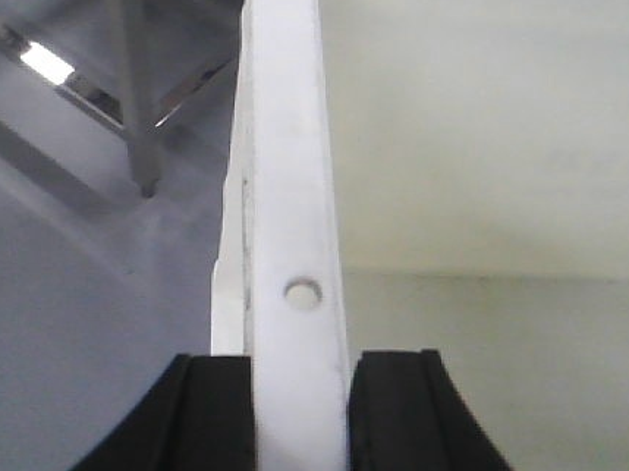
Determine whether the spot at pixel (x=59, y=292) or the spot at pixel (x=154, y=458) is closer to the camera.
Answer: The spot at pixel (x=154, y=458)
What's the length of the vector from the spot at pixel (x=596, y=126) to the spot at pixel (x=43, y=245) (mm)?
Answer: About 1132mm
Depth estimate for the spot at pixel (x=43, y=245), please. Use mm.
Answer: About 1261mm
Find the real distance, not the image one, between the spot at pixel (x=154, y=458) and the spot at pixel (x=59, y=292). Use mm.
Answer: About 1215mm
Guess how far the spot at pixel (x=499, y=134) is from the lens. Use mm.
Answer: About 297mm
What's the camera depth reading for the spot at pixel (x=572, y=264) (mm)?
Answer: About 387mm
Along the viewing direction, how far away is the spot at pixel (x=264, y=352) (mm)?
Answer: About 112mm
